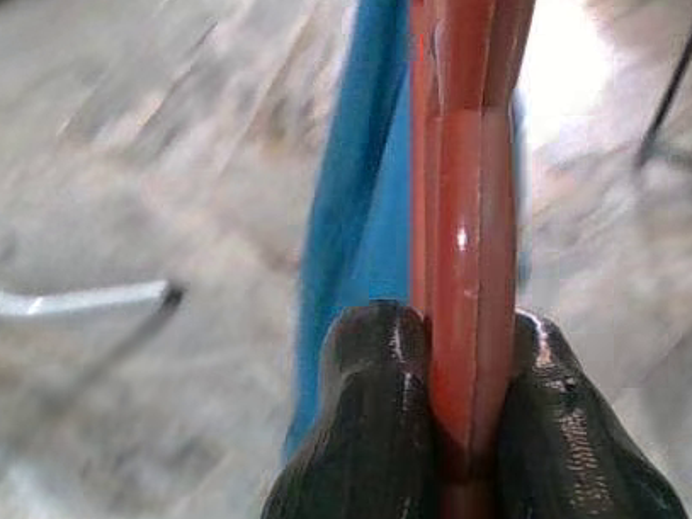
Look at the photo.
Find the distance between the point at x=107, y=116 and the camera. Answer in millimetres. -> 1258 millimetres.
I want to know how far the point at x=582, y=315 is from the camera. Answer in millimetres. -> 983 millimetres.
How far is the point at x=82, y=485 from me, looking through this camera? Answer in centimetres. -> 82.8 centimetres.
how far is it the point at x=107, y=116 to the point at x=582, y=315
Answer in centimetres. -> 87.1 centimetres.
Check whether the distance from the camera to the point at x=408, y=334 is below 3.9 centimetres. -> No.
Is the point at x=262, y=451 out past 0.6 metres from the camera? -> Yes.
